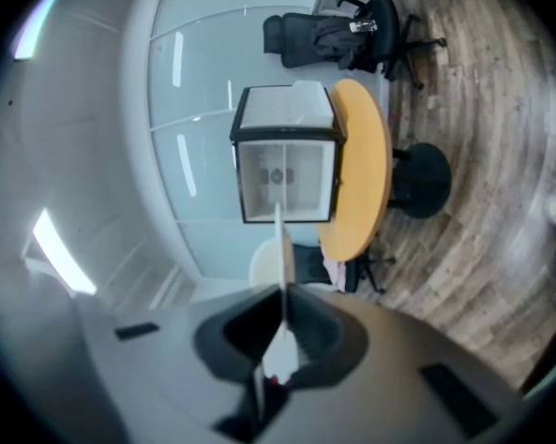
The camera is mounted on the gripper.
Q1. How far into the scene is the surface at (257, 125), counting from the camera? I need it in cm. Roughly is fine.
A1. It's about 48 cm away.

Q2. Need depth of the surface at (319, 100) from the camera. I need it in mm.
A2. Roughly 477 mm from the viewpoint.

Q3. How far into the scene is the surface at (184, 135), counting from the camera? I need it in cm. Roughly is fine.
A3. 105 cm, roughly.

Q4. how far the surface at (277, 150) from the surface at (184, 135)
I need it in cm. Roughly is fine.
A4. 102 cm or so.

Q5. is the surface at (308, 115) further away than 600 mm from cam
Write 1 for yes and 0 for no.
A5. 0

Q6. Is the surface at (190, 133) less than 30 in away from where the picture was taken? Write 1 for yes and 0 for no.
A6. 0

